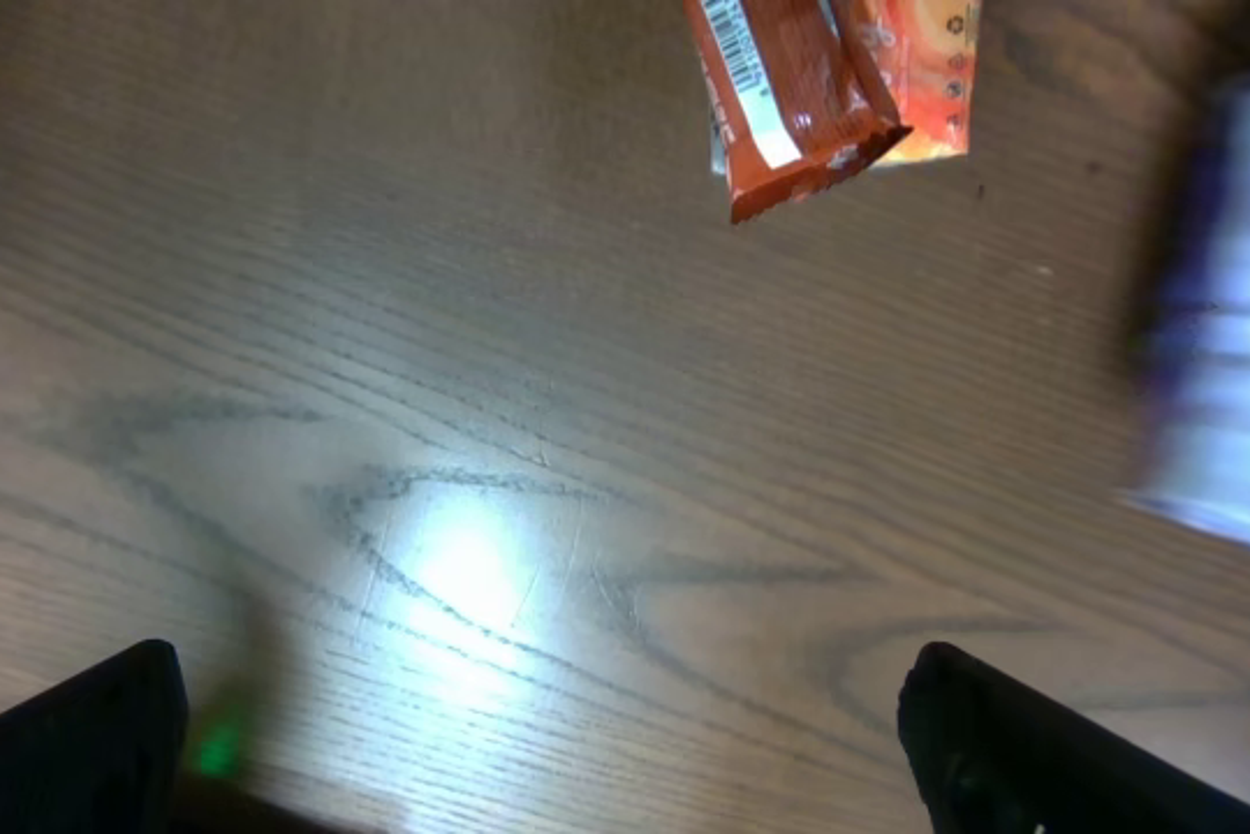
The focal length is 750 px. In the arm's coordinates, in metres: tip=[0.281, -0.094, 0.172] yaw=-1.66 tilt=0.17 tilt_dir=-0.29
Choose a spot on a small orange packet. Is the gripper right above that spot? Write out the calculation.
Small orange packet: at (804, 112)
Going straight down, the gripper lands at: (520, 365)
Offset right in the image ≈ 0.075 m
Offset up in the image ≈ 0.082 m
Image right, in the arm's axes = (cos(yaw), sin(yaw)) = (cos(-1.66), sin(-1.66)) = (-0.089, -0.996)
Image up, in the arm's axes = (-sin(yaw), cos(yaw)) = (0.996, -0.089)
Move = offset right * image right + offset up * image up = 0.075 * (-0.089, -0.996) + 0.082 * (0.996, -0.089) = (0.075, -0.082) m
Goal = tip + move = (0.281, -0.094) + (0.075, -0.082) = (0.356, -0.176) m
Length of the move = sqrt(0.075^2 + (-0.082)^2) = 0.111 m
Lined up (within 0.02 m)? 0.111 >= 0.02, so no
